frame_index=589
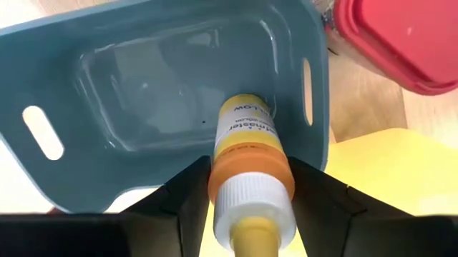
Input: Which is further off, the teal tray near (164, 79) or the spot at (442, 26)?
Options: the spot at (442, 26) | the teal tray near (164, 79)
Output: the teal tray near (164, 79)
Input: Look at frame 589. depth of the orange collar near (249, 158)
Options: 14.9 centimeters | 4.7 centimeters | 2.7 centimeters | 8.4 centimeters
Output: 8.4 centimeters
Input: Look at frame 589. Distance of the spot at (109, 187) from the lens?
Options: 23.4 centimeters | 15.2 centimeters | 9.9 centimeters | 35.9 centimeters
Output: 15.2 centimeters
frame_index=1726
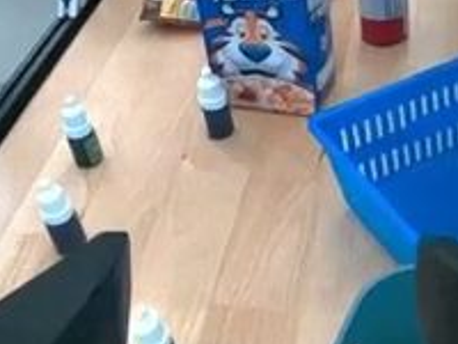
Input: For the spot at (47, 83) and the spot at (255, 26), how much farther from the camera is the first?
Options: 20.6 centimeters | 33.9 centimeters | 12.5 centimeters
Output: 12.5 centimeters
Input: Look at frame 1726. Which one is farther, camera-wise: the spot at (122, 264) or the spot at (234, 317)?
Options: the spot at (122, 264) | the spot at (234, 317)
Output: the spot at (234, 317)
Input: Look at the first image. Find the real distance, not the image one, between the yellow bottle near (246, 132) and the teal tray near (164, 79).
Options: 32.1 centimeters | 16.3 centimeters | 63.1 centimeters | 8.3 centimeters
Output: 8.3 centimeters
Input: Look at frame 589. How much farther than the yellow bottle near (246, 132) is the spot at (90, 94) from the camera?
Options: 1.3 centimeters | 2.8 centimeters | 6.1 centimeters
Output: 6.1 centimeters
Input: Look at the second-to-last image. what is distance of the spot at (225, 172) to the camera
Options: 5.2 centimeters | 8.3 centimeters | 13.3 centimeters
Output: 8.3 centimeters
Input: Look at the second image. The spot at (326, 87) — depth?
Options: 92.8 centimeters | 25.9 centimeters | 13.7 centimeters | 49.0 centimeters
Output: 49.0 centimeters
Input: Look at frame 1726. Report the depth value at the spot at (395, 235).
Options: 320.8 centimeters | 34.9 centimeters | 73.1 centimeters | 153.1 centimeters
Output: 34.9 centimeters
